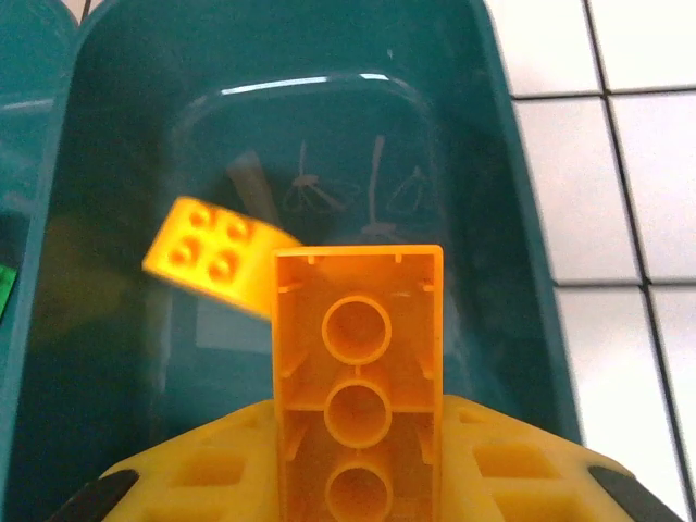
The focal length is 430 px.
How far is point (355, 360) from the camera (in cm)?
7.4
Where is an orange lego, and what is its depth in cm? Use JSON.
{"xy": [356, 320], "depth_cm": 8.2}
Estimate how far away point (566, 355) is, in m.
0.119
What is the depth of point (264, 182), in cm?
21.4
